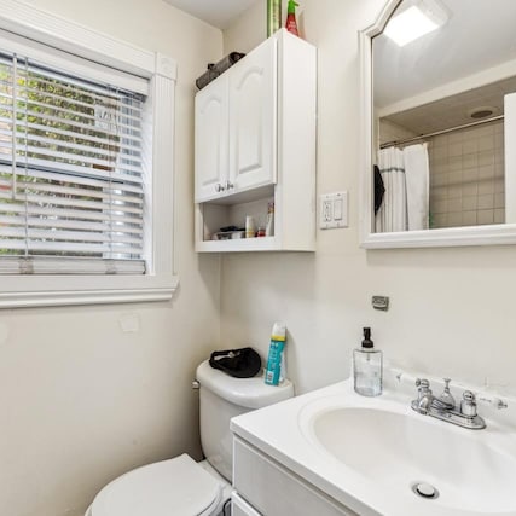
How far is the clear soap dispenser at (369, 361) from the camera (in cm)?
104.2
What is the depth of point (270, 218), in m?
1.306
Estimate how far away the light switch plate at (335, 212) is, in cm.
119.6
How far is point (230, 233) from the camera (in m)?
1.523
